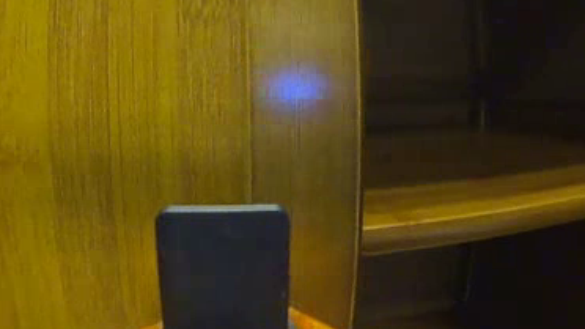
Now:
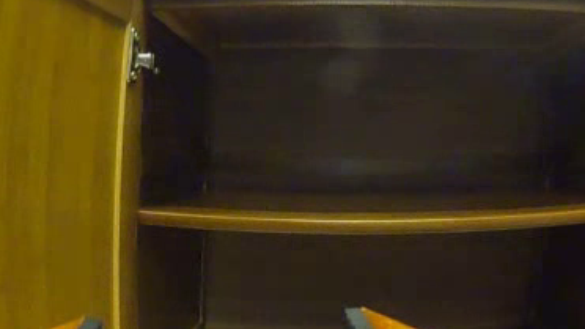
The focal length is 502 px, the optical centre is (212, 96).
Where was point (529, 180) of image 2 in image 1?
[450, 118]
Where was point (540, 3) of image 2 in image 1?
out of view
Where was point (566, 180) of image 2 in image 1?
[512, 118]
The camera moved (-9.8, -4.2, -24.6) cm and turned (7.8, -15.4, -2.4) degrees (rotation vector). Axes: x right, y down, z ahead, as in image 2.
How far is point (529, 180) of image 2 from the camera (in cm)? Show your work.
Match in image 1: (450, 118)
Lens distortion: too large to triangulate
Estimated depth: about 69.6 cm
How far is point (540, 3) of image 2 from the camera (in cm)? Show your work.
Match in image 1: out of view, so can't triangulate
Estimated depth: about 39.4 cm
